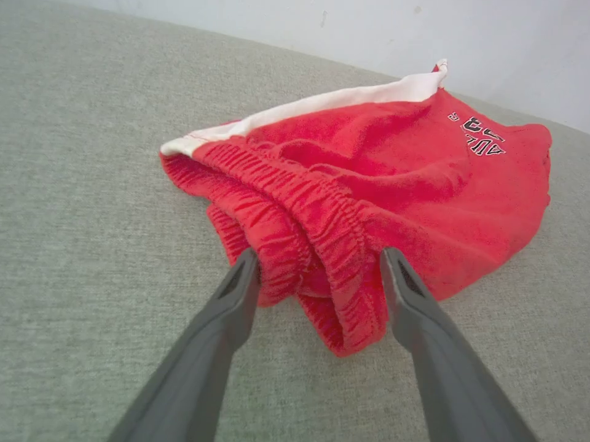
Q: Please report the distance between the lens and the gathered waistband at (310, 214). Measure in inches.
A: I'd say 4.3in.
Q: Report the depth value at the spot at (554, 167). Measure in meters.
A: 0.296m from the camera.
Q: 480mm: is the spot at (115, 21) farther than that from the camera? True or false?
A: False
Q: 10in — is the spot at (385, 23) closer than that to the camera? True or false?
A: False
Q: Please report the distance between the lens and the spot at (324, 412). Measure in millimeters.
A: Its depth is about 117mm.
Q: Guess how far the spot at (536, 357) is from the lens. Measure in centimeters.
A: About 14.9cm from the camera.
